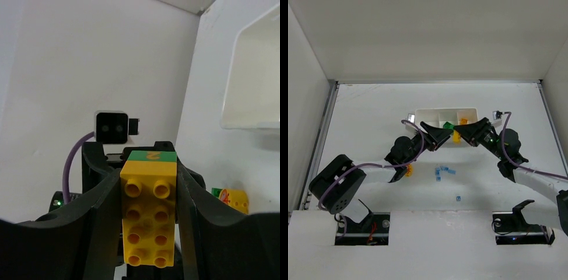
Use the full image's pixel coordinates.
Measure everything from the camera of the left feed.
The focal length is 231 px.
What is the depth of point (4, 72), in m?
0.70
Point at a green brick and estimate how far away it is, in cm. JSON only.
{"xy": [153, 155], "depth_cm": 15.4}
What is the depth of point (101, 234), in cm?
8.5
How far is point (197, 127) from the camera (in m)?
0.63
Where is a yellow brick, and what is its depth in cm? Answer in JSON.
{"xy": [149, 218], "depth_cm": 13.2}
